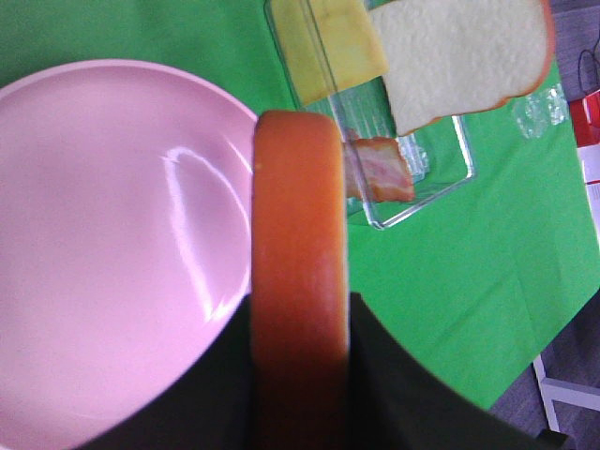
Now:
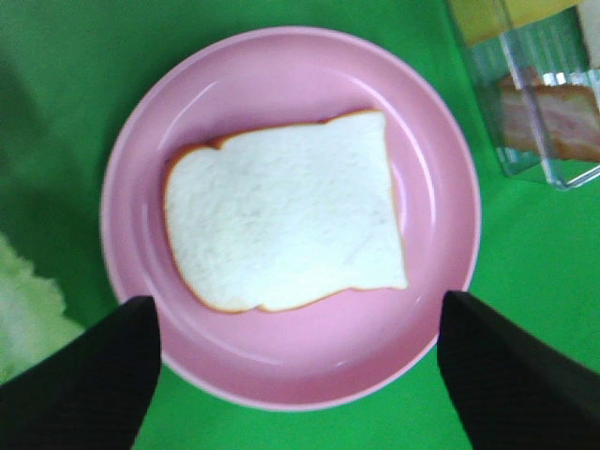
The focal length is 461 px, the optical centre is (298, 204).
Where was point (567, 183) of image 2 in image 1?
[383, 223]
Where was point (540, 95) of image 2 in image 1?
[359, 147]
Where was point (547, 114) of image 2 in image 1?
[366, 163]
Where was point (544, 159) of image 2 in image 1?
[364, 203]
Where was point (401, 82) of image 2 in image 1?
[246, 125]
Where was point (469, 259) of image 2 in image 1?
hidden
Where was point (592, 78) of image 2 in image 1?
[397, 141]
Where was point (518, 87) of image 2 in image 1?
[343, 140]
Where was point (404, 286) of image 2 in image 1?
hidden
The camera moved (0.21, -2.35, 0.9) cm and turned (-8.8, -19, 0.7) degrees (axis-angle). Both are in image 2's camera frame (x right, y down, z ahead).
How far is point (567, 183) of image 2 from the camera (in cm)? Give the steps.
In image 1: (383, 223)
Lens distortion: small
With the camera's turn undone = (383, 223) rotated by (8.8, 19, -0.7) degrees = (559, 147)
Parallax in y = 147 - 183 = -36 px
Pixels from centre = 147 - 204 = -57 px
Depth = (focal length * move down - pixels from centre * move ahead) / parallax = (461 * (-2.35) - (-57) * 0.9) / (-36) = (-1083.35 - (-51.3)) / (-36) = -1032.05 / (-36) = 28.7 cm
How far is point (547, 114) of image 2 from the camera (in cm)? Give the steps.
In image 1: (366, 163)
Lens distortion: small
With the camera's turn undone = (366, 163) rotated by (8.8, 19, -0.7) degrees = (541, 78)
Parallax in y = 78 - 114 = -36 px
Pixels from centre = 78 - 204 = -126 px
Depth = (focal length * move down - pixels from centre * move ahead) / parallax = (461 * (-2.35) - (-126) * 0.9) / (-36) = (-1083.35 - (-113.4)) / (-36) = -969.95 / (-36) = 26.9 cm
